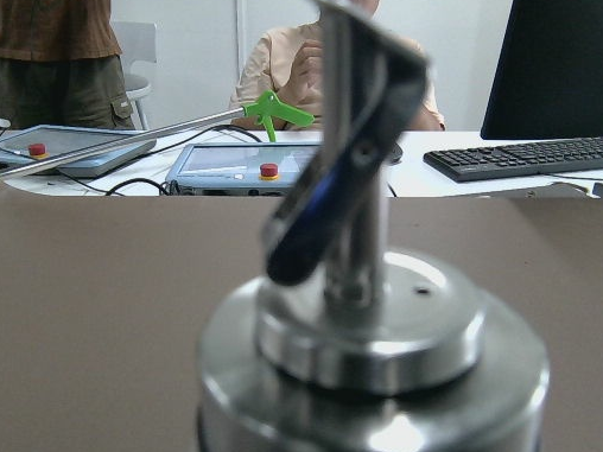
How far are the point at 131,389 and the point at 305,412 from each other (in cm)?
24.1

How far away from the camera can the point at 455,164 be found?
1016 mm

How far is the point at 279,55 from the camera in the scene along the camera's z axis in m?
1.412

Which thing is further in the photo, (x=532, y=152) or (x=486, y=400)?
(x=532, y=152)

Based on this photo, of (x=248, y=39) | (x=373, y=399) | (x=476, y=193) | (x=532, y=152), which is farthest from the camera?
(x=248, y=39)

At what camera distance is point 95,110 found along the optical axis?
1637 mm

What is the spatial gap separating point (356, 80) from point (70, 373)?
0.299 meters

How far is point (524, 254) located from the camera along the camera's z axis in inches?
19.81

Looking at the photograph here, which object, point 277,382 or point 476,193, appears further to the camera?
point 476,193

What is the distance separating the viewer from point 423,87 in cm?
12.4

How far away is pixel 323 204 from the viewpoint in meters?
0.132

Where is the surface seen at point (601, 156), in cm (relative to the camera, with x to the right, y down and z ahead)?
(57.3, -13.4, 105.8)

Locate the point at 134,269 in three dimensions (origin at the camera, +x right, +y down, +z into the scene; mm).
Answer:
(-144, 38, 471)

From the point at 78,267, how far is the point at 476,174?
72.5 cm

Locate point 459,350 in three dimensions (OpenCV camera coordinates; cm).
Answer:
(3.7, 2.9, 12.7)

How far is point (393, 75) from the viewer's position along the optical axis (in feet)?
0.402

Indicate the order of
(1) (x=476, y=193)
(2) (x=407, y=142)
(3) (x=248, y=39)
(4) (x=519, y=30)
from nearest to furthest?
(4) (x=519, y=30) < (1) (x=476, y=193) < (2) (x=407, y=142) < (3) (x=248, y=39)

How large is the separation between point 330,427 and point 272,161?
87.7 centimetres

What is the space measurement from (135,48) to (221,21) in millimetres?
420

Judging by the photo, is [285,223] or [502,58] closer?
[285,223]

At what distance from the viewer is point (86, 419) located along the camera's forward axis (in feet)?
1.012

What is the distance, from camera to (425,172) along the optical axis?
3.339 ft

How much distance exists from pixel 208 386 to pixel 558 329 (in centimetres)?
33.7
